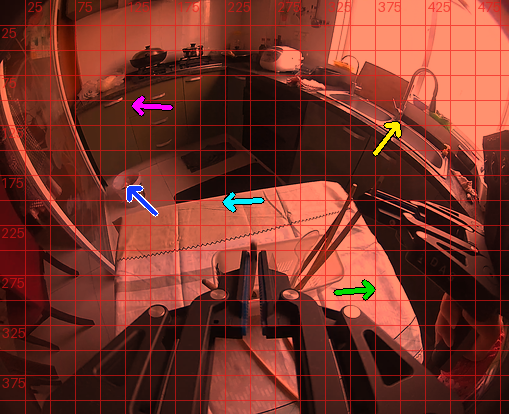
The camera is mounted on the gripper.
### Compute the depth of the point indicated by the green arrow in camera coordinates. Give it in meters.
0.343 meters.

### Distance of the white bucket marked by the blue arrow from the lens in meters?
1.204 meters.

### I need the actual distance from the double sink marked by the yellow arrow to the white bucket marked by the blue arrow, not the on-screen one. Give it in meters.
1.820 meters.

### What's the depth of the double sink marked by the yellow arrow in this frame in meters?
0.843 meters.

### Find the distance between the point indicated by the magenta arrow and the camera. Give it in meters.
1.138 meters.

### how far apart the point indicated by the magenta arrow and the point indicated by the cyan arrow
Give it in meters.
1.319 meters.

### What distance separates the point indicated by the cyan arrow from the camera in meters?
0.473 meters.

